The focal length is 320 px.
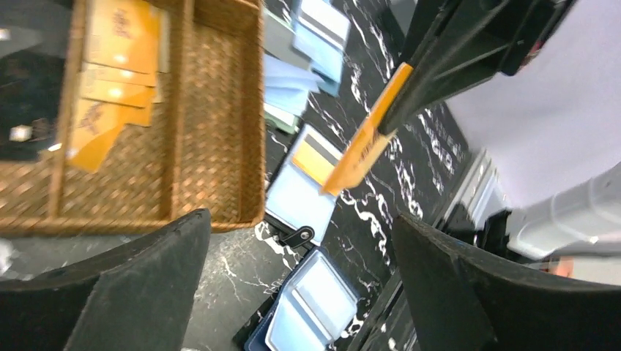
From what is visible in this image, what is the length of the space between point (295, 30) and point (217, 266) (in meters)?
0.336

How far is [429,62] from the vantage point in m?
0.157

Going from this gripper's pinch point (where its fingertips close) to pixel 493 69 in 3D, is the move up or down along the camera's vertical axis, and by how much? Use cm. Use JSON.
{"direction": "up", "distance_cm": 8.1}

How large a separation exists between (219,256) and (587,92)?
697mm

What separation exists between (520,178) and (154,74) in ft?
2.616

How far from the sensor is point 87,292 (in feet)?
0.216

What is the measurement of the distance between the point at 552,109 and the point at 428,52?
64.0cm

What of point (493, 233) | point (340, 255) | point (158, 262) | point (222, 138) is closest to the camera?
point (158, 262)

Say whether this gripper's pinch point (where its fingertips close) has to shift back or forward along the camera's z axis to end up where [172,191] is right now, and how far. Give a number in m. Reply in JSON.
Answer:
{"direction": "forward", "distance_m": 0.124}

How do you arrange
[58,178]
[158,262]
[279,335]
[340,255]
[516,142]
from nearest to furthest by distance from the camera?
[158,262]
[58,178]
[279,335]
[340,255]
[516,142]

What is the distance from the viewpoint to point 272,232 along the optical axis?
39.3 centimetres

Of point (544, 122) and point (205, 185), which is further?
point (544, 122)

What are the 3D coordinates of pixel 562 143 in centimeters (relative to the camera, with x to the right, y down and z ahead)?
(53.4, -7.3, 64.9)

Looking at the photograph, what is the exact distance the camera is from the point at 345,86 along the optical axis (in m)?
0.518

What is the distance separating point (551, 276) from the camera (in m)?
0.071

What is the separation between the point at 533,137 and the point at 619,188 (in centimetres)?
38.7

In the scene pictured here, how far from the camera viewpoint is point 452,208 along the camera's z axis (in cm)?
64.0

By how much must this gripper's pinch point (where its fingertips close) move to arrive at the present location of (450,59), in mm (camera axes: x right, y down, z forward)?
(78, -79, 13)

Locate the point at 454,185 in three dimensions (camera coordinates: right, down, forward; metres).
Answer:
(0.314, 0.014, 0.662)

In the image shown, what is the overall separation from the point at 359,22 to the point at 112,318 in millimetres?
609

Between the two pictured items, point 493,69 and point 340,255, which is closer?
point 493,69

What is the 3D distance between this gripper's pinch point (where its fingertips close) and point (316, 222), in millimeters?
277

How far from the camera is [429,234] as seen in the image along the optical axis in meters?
0.108

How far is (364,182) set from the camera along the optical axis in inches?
19.78

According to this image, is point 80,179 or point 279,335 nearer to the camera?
point 80,179

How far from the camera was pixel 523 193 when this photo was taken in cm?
76.6

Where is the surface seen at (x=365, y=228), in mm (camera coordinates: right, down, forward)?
(92, 77, 486)
